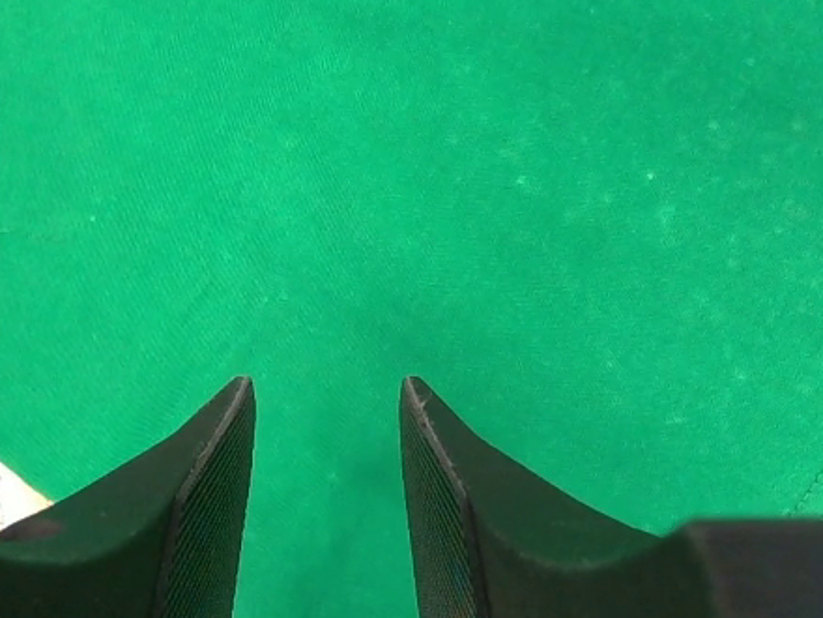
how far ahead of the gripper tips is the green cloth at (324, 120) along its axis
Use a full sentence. The along-axis distance from the fingertips to the green cloth at (324, 120) works out to 11.7 centimeters.
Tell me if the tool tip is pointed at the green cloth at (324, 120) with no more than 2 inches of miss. Yes
